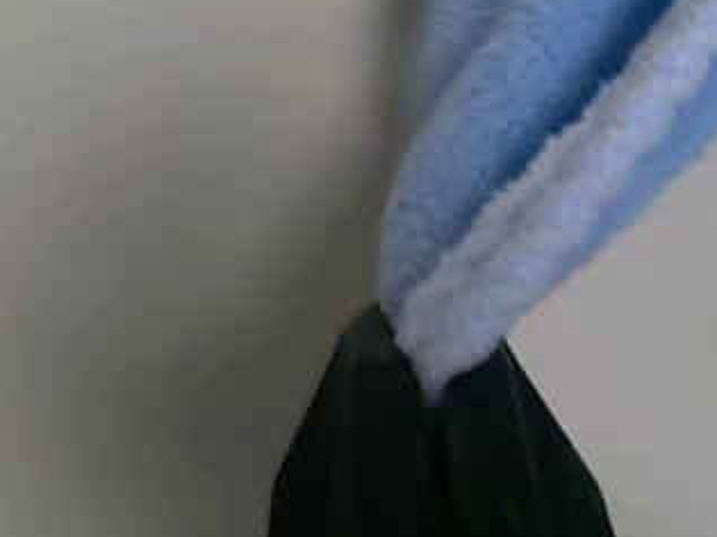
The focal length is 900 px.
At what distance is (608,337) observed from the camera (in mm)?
182

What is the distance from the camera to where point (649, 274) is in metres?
0.183

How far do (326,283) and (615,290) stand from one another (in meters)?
0.058

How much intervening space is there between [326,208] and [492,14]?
0.059 meters

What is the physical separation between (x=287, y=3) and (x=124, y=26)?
35 mm

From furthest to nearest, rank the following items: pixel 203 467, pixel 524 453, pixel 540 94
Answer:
1. pixel 203 467
2. pixel 540 94
3. pixel 524 453

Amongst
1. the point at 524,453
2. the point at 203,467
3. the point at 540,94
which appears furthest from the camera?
the point at 203,467

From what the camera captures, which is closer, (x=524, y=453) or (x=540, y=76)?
(x=524, y=453)

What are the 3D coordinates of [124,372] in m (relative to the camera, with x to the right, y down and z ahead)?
(-0.046, 0.020, 0.176)

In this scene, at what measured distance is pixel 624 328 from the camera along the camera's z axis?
0.183 meters

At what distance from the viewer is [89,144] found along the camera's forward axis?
0.594ft

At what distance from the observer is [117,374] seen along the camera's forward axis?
0.176 meters

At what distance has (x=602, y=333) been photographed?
18.2 centimetres

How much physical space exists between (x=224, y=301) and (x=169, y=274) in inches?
0.49

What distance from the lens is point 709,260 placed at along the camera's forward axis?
0.603 ft

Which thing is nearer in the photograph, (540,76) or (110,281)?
(540,76)

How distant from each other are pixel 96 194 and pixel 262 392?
5.2 cm

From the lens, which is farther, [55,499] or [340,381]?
[55,499]

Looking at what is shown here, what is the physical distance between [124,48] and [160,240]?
41mm

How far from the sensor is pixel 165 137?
0.180 metres

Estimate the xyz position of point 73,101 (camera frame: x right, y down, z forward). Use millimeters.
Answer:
(-59, -35, 182)

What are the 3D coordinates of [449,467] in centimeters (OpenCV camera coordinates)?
(0.8, 1.8, 8.4)

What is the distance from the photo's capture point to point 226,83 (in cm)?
18.1
